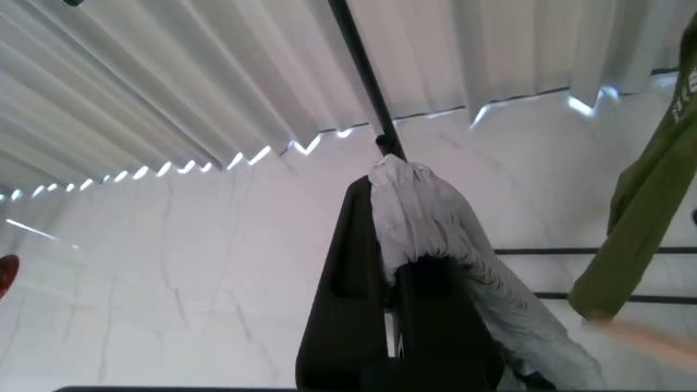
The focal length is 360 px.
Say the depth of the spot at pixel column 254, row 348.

133 cm

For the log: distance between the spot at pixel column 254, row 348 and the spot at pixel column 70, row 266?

143 cm

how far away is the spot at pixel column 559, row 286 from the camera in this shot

107 cm

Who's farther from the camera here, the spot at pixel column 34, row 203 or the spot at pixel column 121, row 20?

the spot at pixel column 34, row 203

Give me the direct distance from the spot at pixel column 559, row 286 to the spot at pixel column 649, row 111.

72 cm

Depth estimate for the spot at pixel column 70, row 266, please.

202 cm

